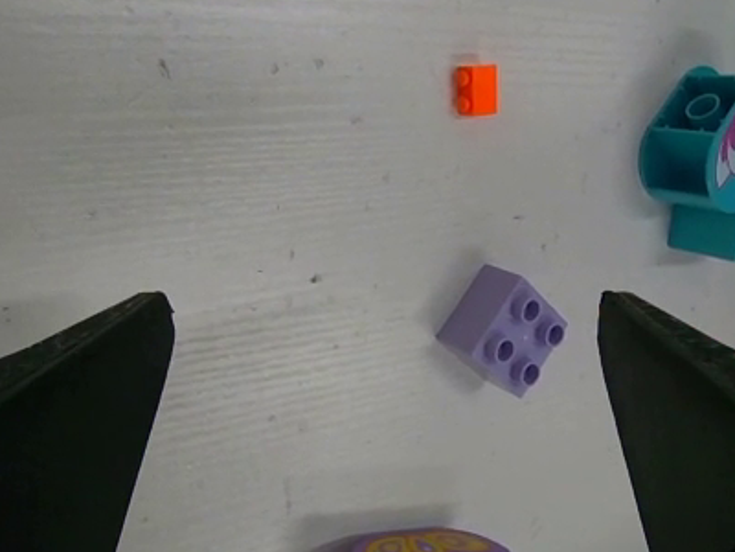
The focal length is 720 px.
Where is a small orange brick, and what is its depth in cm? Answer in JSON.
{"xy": [478, 81], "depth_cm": 22.7}
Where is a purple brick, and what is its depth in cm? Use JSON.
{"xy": [502, 328], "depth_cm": 23.6}
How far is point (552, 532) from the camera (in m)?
0.298
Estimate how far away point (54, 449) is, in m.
0.103
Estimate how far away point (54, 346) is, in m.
0.111
